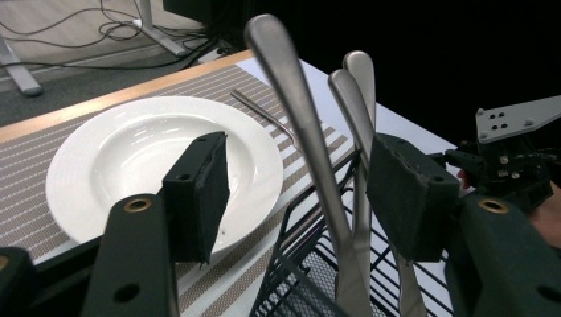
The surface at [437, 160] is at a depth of 0.361 metres.
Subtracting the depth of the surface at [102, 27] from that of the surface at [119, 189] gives -1.571 metres.
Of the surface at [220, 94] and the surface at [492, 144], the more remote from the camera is the surface at [220, 94].
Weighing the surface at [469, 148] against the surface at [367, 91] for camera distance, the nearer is the surface at [367, 91].
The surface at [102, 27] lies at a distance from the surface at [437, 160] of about 2.181 metres.
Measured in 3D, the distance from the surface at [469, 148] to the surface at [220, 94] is 0.342 metres.
